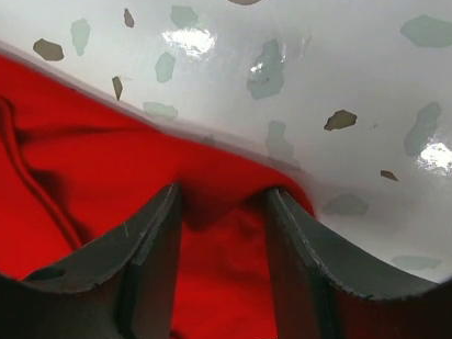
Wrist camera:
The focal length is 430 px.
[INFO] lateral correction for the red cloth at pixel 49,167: Left
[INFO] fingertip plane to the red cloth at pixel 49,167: 2.1 centimeters
